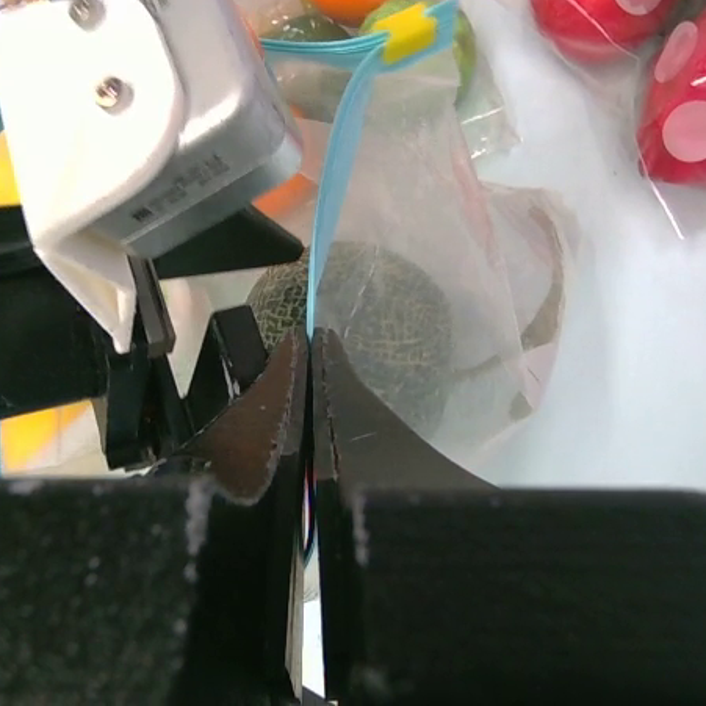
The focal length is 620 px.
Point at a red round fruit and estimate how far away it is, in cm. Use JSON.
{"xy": [600, 5], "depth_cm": 28.4}
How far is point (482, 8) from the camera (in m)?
0.392
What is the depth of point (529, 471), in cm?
28.7
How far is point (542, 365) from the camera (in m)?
0.292
